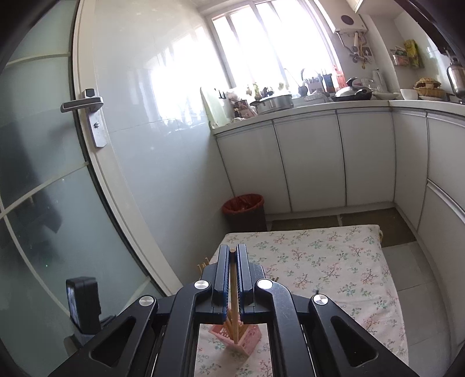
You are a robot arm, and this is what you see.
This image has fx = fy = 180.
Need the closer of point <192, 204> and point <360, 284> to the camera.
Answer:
Point <360, 284>
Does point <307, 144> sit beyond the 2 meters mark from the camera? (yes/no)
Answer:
No
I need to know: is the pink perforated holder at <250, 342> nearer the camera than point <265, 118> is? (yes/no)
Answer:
Yes
